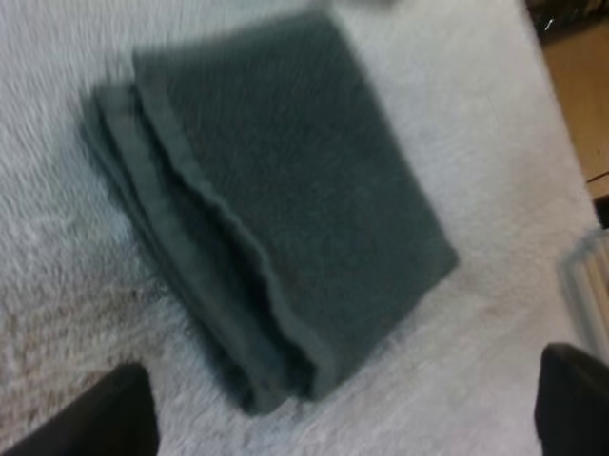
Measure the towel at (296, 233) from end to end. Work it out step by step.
Physical size ≈ 16.2 cm
Endpoints: (191, 45), (365, 358)
Apparent size = √((365 − 191)² + (358 − 45)²) = 358 px
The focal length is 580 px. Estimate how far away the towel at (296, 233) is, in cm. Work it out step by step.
Depth = focal length × physical size ÷ apparent size = 580 × 16.2 ÷ 358 = 26.2 cm
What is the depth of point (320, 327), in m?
0.261
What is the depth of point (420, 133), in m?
0.342
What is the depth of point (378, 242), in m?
0.299
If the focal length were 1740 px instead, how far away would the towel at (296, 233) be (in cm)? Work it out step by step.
Depth = focal length × physical size ÷ apparent size = 1740 × 16.2 ÷ 358 = 78.7 cm
